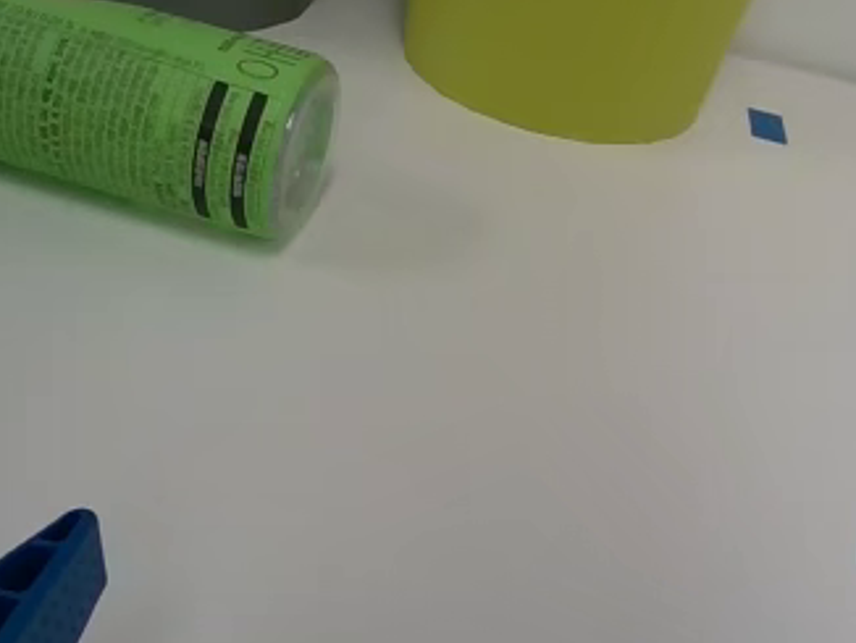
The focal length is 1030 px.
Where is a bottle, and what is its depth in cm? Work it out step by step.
Position in the image: (237, 132)
Endpoints: (61, 179), (108, 2)
Apparent size = √((108 - 61)² + (179 - 2)²) = 183 px
True size ≈ 6.0 cm
Depth = focal length × true size / apparent size = 1030 × 6.0 / 183 = 33.8 cm
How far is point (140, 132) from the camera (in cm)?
31.9
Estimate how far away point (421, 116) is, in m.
0.461
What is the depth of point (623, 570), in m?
0.261
